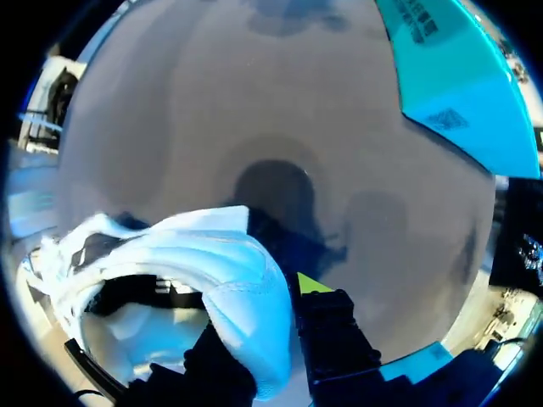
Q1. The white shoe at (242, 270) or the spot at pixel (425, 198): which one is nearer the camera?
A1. That's the white shoe at (242, 270).

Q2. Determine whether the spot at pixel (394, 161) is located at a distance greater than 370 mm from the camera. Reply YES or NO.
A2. NO

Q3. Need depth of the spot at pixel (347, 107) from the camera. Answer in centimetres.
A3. Depth: 14.3 cm.

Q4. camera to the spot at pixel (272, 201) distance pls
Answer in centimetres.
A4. I'd estimate 15.3 cm.

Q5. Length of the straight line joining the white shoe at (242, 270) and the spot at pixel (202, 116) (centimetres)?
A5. ~14.1 cm

